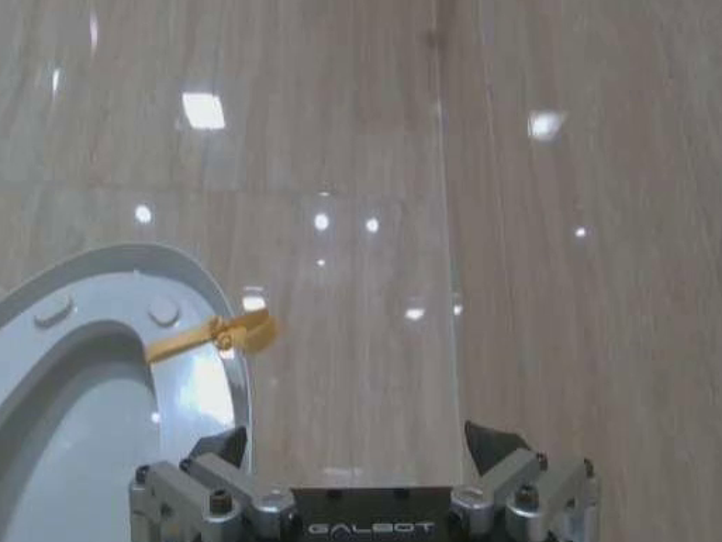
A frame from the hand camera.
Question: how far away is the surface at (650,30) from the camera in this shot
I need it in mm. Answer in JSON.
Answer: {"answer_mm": 330}

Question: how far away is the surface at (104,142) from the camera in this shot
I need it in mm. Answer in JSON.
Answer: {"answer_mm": 841}

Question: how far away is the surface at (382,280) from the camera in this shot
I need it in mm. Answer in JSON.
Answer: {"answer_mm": 791}

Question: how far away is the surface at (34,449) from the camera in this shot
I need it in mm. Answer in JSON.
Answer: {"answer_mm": 473}

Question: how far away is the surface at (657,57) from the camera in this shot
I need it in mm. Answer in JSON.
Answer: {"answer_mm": 321}

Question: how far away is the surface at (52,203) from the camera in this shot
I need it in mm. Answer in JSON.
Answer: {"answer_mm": 779}

